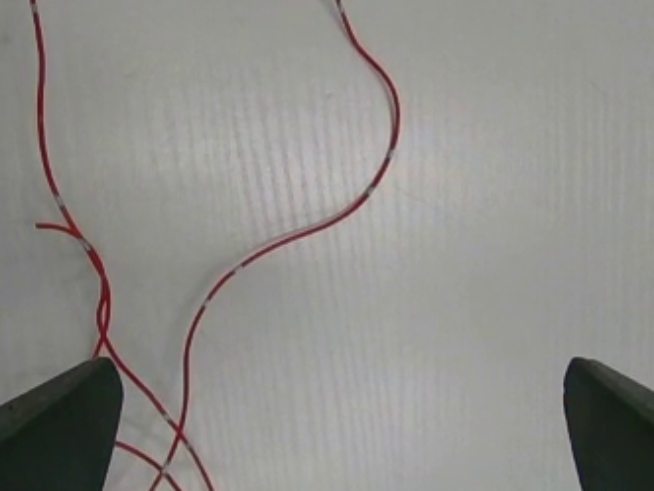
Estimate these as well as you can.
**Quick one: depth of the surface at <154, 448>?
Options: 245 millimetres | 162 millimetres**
245 millimetres

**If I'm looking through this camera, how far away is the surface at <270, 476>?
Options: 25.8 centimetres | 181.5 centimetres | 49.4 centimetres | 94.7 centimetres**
25.8 centimetres

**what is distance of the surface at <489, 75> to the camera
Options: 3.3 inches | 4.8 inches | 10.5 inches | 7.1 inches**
10.5 inches

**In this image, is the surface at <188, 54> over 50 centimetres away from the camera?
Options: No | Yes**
No

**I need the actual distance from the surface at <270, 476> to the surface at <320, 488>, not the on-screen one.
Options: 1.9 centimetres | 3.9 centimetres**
1.9 centimetres

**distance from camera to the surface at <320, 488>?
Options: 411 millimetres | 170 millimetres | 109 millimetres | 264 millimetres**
264 millimetres

